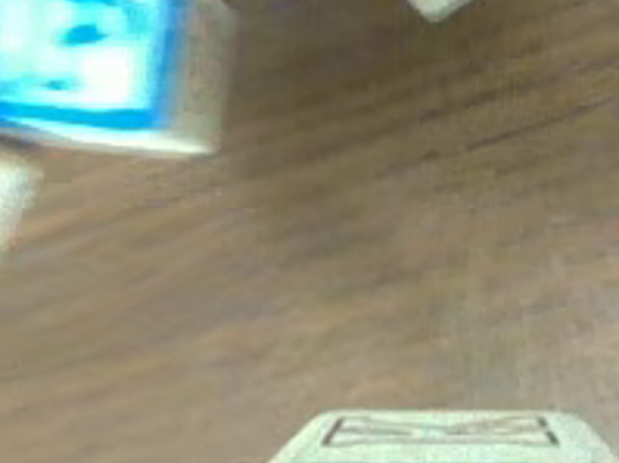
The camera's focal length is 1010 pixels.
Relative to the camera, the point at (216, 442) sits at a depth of 18.7 centimetres.
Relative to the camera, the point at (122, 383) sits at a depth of 19.1 centimetres.
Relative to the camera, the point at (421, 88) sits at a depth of 18.2 centimetres.
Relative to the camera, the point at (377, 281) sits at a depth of 18.2 centimetres.
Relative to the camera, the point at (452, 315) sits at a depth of 17.9 centimetres.
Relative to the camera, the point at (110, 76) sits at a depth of 16.3 centimetres.
